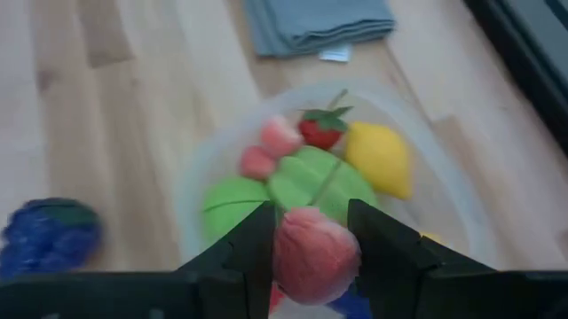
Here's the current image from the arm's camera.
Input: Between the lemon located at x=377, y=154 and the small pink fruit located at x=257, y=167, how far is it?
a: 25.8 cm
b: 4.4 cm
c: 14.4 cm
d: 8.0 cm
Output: d
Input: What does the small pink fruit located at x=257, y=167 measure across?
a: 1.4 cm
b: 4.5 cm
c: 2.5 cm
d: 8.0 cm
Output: c
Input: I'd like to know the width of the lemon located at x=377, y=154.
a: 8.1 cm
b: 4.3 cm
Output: b
